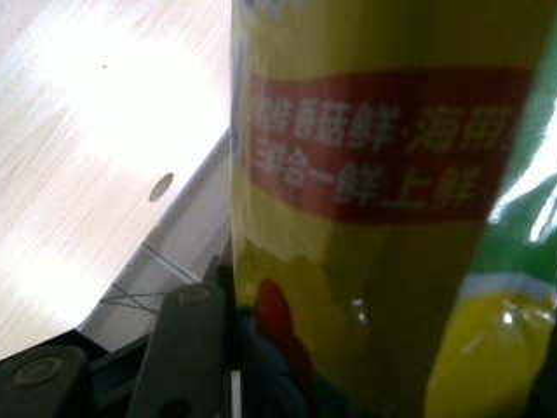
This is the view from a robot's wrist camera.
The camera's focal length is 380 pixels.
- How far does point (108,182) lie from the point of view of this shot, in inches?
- Looks like 15.3 in.
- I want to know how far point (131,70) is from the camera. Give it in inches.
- 12.1 in from the camera.
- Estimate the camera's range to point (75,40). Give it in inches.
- 9.4 in.
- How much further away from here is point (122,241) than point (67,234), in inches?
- 5.8 in more distance.
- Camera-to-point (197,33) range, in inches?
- It's about 14.2 in away.
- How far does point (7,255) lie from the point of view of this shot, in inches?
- About 12.5 in from the camera.
